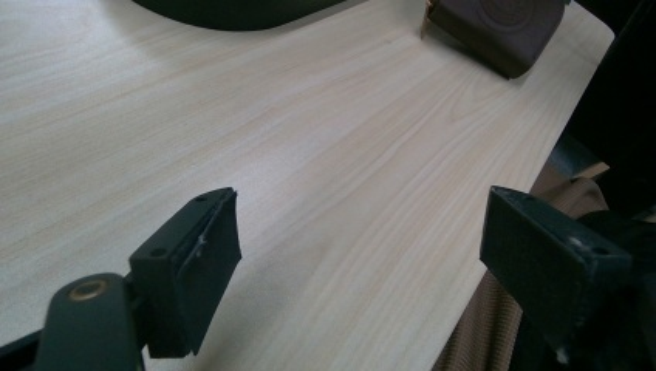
Which one is more distant from the lens: point x=454, y=42 or point x=452, y=229?
a. point x=454, y=42
b. point x=452, y=229
=> a
Which is closer to the camera if you compare point x=418, y=323 and point x=398, y=167?
a. point x=398, y=167
b. point x=418, y=323
=> b
Distance of point x=235, y=102 from the lens?
a. 27.8 centimeters
b. 18.4 centimeters
=> b
What is the Euclidean distance between point x=398, y=167 and point x=418, y=323?
a. 8.7 centimeters
b. 21.4 centimeters
c. 13.7 centimeters
d. 5.6 centimeters
=> a
